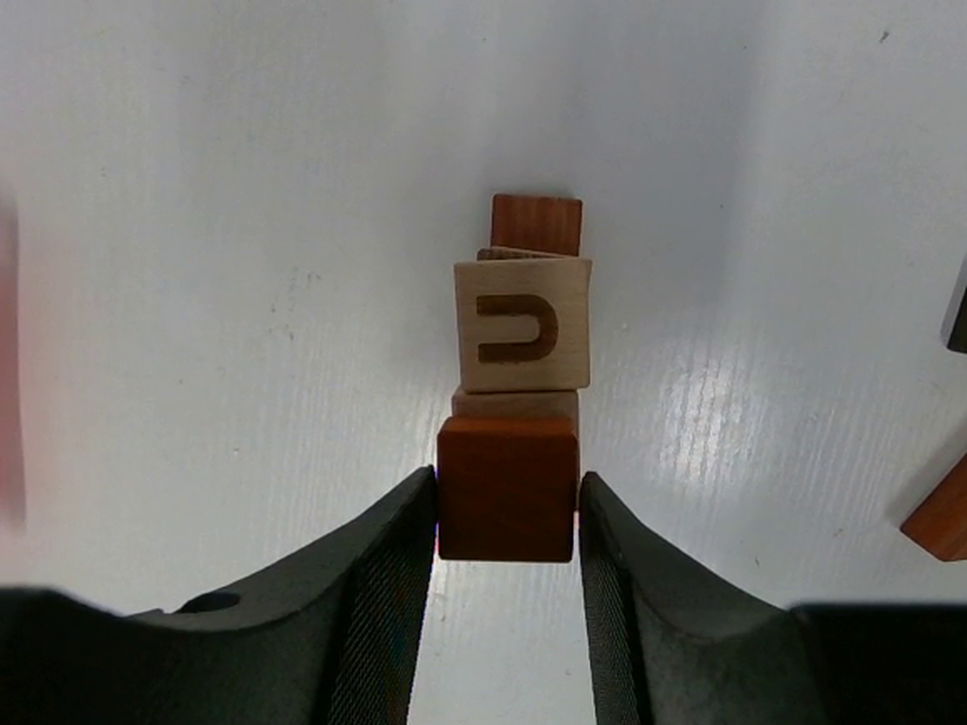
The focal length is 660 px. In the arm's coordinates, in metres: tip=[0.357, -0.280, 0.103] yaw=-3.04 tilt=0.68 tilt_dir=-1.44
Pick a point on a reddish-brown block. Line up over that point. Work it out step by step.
Reddish-brown block: at (506, 470)
Where the gripper would land: (505, 481)
Gap right in the picture: about 0.002 m
Gap up in the picture: about 0.006 m
Picture right, in the arm's axes = (cos(yaw), sin(yaw)) = (cos(-3.04), sin(-3.04)) = (-0.995, -0.101)
Picture up, in the arm's axes = (-sin(yaw), cos(yaw)) = (0.101, -0.995)
Move = gap right * picture right + gap up * picture up = 0.002 * (-0.995, -0.101) + 0.006 * (0.101, -0.995) = (-0.001, -0.006) m
Target = tip + move = (0.357, -0.280) + (-0.001, -0.006) = (0.356, -0.286) m
Length of the move = sqrt((-0.001)^2 + (-0.006)^2) = 0.006 m
Lined up to begin with (within 0.02 m)? 0.006 < 0.02, so yes
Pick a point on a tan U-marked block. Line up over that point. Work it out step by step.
Tan U-marked block: at (524, 307)
Where the gripper would land: (505, 481)
Gap right in the picture: about 0.004 m
Gap up in the picture: about 0.040 m
Picture right, in the arm's axes = (cos(yaw), sin(yaw)) = (cos(-3.04), sin(-3.04)) = (-0.995, -0.101)
Picture up, in the arm's axes = (-sin(yaw), cos(yaw)) = (0.101, -0.995)
Move = gap right * picture right + gap up * picture up = 0.004 * (-0.995, -0.101) + 0.040 * (0.101, -0.995) = (0.000, -0.040) m
Target = tip + move = (0.357, -0.280) + (0.000, -0.040) = (0.357, -0.320) m
Length of the move = sqrt(0.000^2 + (-0.040)^2) = 0.040 m
Lined up to begin with (within 0.02 m)? 0.040 >= 0.02, so no
